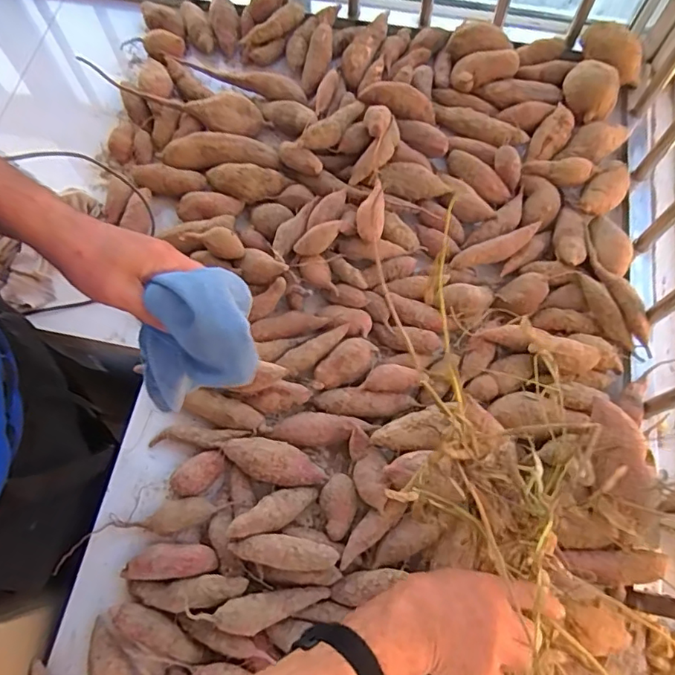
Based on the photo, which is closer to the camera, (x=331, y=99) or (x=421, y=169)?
(x=421, y=169)

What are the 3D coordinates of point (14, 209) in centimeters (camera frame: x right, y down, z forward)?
(-24.6, -9.8, 40.8)

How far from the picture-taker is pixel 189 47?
3.116 feet

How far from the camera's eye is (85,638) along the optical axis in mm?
635

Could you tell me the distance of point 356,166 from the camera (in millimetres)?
814

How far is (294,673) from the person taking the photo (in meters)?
0.367

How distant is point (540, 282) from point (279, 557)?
1.633 feet

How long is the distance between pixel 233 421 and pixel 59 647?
12.85 inches

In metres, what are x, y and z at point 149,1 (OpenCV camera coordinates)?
(-0.339, -0.607, 0.968)

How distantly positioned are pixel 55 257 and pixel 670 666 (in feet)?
2.547

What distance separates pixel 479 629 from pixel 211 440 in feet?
1.266

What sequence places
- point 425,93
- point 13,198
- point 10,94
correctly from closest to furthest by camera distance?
1. point 13,198
2. point 425,93
3. point 10,94

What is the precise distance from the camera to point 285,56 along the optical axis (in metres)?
0.935

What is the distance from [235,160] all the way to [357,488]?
52.4 cm

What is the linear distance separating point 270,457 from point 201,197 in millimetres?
411

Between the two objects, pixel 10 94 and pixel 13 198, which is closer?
pixel 13 198

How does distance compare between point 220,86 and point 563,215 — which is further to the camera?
point 220,86

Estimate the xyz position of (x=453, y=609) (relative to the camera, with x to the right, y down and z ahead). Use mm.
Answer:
(100, 233, 458)

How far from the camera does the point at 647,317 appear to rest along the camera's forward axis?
731 millimetres

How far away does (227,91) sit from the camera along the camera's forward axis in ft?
2.973

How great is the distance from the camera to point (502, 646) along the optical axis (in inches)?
18.08

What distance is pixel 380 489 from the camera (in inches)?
25.38

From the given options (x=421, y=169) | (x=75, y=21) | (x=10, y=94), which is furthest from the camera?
(x=10, y=94)
